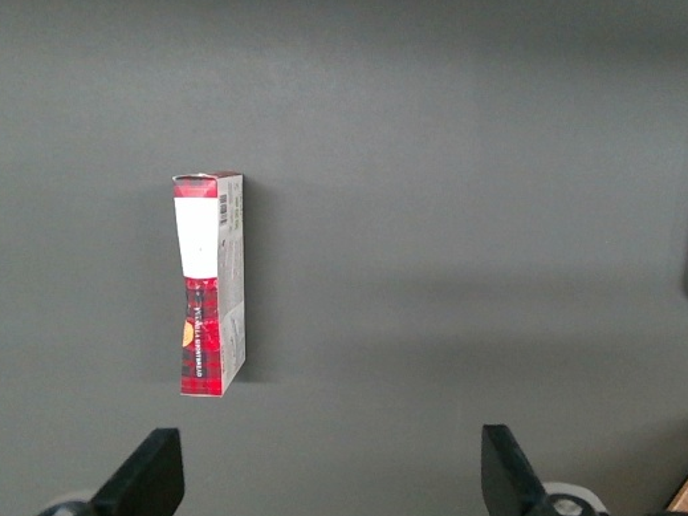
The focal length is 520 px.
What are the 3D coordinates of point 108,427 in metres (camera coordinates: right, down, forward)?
(-0.270, 0.195, 0.595)

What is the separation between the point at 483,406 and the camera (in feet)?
1.88

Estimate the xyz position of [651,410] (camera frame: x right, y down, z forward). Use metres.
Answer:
(0.350, 0.174, 0.564)

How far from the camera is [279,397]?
58.0cm

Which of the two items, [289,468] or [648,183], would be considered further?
[289,468]

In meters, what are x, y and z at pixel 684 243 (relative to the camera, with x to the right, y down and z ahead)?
(0.364, -0.016, 0.531)

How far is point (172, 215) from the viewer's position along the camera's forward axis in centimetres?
54.7

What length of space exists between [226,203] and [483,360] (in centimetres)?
32.1

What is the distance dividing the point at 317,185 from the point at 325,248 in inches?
2.65

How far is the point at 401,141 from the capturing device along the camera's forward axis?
20.68 inches

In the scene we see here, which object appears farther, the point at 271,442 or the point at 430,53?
the point at 271,442

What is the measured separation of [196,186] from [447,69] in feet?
0.88

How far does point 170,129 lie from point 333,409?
13.66 inches

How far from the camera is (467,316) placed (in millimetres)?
555

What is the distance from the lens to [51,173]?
0.54m

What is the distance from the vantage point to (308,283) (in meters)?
0.56

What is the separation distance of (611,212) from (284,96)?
36.0 centimetres

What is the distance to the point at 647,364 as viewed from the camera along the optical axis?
0.56 metres

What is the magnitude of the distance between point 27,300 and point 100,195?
0.474 ft

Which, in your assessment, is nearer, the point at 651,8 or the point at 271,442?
the point at 651,8

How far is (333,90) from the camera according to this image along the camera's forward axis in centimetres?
51.9
